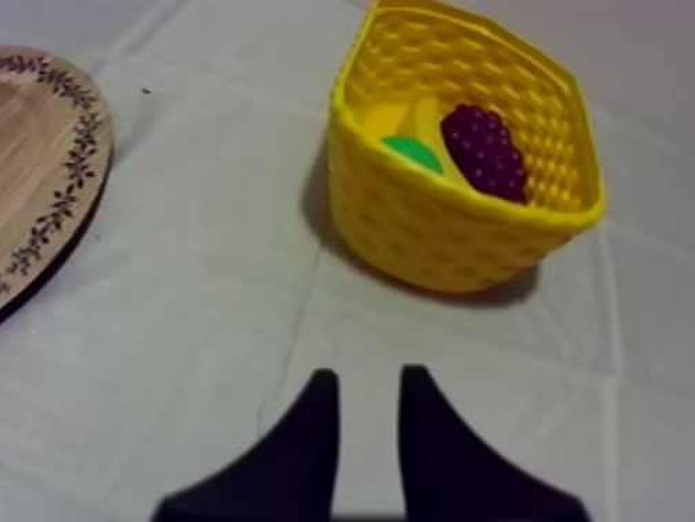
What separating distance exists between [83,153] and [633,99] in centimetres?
59.7

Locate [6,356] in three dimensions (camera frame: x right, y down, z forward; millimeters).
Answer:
(-195, 53, 259)

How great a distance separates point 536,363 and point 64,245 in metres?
0.312

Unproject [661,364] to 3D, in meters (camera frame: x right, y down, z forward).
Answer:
(0.245, 0.082, 0.368)

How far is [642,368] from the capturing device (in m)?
0.360

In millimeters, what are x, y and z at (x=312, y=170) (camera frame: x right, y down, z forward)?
(-26, -67, 398)

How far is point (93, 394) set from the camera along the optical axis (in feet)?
0.861

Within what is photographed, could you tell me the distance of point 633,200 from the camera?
1.583ft

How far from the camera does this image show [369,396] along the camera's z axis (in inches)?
11.87

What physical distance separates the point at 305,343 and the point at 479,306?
124mm

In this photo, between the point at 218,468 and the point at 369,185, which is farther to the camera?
the point at 369,185

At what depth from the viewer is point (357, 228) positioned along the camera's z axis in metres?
0.333

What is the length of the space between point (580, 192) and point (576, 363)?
0.391 feet

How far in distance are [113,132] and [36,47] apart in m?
0.154

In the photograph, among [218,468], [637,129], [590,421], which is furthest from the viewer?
[637,129]

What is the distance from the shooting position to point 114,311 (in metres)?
0.294

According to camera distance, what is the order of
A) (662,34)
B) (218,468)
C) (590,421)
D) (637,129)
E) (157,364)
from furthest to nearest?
1. (637,129)
2. (662,34)
3. (590,421)
4. (157,364)
5. (218,468)

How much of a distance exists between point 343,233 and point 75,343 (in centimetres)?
18.1

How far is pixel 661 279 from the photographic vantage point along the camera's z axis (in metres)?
0.426

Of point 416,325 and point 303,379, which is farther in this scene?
point 416,325

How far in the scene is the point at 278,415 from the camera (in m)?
0.280

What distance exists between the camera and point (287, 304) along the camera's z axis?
0.325m

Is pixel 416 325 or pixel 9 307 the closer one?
pixel 9 307
